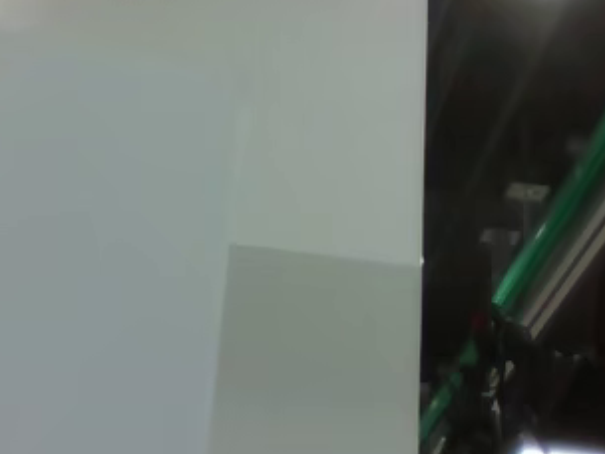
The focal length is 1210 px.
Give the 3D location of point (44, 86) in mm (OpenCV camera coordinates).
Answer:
(-213, -117, 994)

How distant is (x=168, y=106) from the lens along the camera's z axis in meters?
1.013

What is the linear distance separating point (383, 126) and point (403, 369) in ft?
1.561

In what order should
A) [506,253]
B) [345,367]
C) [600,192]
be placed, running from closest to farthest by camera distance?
[345,367], [600,192], [506,253]

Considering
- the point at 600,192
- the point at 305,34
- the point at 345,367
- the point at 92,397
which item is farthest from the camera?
the point at 600,192

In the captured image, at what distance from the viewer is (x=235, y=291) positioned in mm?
2039

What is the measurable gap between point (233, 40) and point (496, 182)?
2.975 m

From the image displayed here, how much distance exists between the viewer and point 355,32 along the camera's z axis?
7.681ft

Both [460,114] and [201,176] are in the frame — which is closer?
[201,176]

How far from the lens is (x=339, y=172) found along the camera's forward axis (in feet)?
7.155

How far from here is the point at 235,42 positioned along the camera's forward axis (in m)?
2.292

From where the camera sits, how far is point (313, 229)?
2114 mm

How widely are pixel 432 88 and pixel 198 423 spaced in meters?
3.905

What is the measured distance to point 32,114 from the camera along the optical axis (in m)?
0.980

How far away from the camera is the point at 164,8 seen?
230.7cm

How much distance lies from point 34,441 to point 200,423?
12.3 centimetres

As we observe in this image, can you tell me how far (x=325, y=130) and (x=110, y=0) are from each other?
0.486 metres

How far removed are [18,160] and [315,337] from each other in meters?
1.116

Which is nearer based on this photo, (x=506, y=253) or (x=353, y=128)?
(x=353, y=128)

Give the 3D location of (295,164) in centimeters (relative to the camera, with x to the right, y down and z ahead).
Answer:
(-1.3, -11.2, 217.6)

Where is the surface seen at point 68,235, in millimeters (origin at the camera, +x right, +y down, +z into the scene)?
(-183, 7, 940)

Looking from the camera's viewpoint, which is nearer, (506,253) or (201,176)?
(201,176)

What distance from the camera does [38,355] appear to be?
2.925ft
